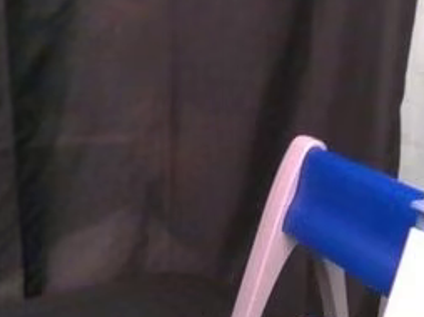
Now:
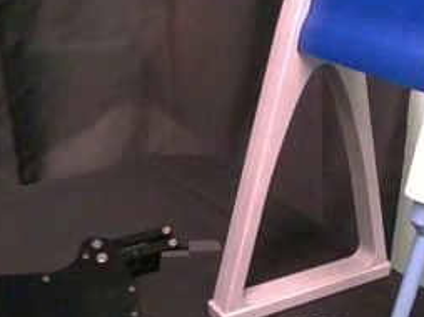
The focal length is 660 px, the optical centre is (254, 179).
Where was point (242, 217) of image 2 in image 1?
out of view
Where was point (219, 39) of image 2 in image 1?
[218, 171]
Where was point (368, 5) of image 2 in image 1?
[342, 207]
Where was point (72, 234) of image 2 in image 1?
out of view
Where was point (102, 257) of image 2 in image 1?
out of view
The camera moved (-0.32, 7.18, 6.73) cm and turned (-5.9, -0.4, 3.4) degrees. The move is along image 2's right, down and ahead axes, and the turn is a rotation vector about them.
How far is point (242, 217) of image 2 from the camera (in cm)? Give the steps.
In image 1: out of view, so can't triangulate
Depth ~ 47.9 cm
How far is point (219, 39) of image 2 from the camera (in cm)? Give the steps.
In image 1: (218, 171)
Lens distortion: small
Without the rotation = (218, 171) rotated by (5.9, 0.4, -3.4) degrees = (220, 105)
Shift in y = 105 - 39 = 66 px
Pixels from centre = 105 - 179 = -74 px
Depth = (focal length * move down - pixels from centre * move ahead) / shift = (660 * 7.18 - (-74) * 6.73) / 66 = (4738.8 - (-498.02)) / 66 = 5236.82 / 66 = 79.3 cm
